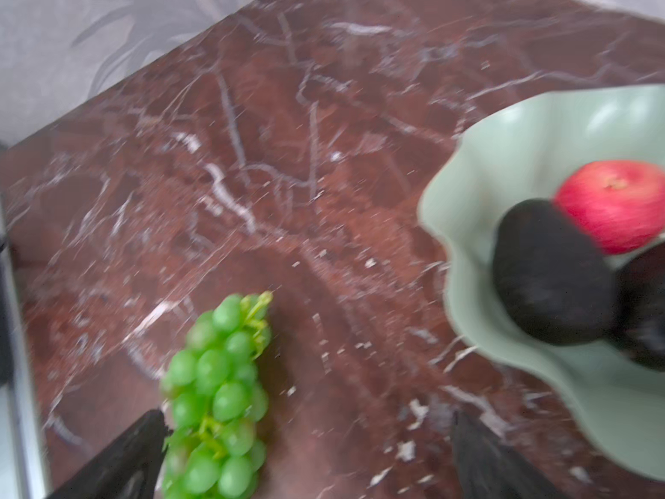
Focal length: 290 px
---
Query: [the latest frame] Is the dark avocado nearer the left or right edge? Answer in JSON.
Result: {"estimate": "right"}
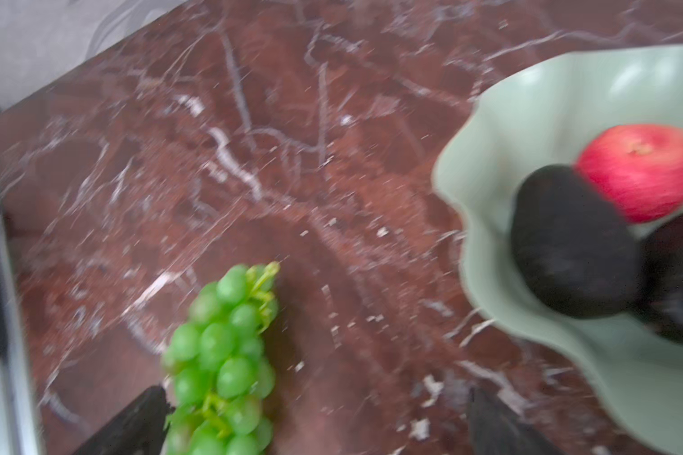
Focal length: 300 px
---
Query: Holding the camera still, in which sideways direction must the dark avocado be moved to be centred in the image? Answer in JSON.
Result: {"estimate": "left"}
